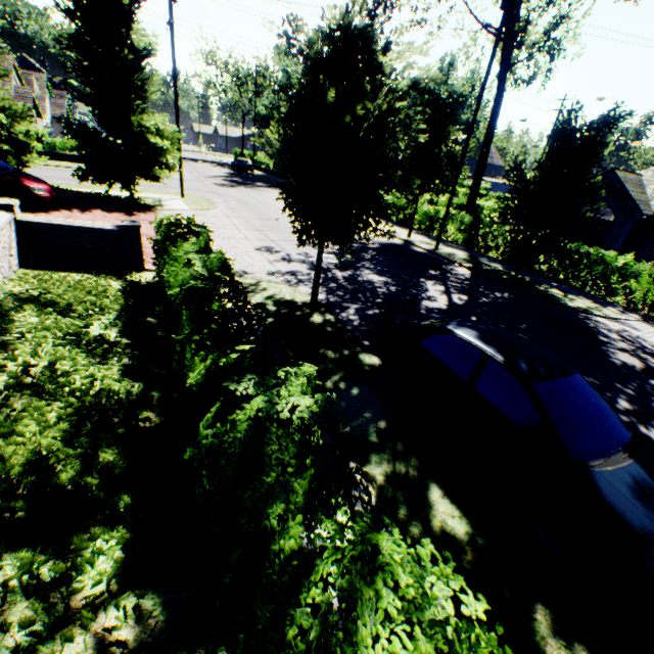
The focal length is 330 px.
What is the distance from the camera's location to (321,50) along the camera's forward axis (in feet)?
19.4

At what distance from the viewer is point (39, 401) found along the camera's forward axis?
368cm

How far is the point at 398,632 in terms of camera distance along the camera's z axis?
1.69 meters

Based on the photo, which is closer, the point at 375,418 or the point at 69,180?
the point at 375,418

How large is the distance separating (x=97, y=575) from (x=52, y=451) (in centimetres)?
142

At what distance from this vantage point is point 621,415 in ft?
21.6

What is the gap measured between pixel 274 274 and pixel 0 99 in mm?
15049

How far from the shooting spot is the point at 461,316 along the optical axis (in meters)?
10.0

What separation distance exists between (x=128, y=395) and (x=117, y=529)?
6.93 feet

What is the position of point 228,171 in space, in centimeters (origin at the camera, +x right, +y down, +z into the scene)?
(-1326, -2095, 4397)

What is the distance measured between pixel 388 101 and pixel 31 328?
6994 millimetres

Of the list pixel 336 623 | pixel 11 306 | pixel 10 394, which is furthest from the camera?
pixel 11 306

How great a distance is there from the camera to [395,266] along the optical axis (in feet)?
45.9

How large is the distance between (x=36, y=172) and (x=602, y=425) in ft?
105

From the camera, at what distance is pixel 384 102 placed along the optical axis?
20.0 ft

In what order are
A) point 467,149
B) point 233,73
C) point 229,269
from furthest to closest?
point 233,73 → point 467,149 → point 229,269

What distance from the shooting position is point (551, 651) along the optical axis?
2.99 m

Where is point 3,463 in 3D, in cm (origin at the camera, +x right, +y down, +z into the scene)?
(-290, 122, 293)

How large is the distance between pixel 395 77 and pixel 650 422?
8262mm

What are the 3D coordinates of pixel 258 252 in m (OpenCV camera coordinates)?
(-2.72, -2.92, 12.89)

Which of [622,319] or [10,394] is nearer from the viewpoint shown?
[10,394]

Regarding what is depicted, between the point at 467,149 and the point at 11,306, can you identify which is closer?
the point at 11,306

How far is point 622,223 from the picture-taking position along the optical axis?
19734 millimetres
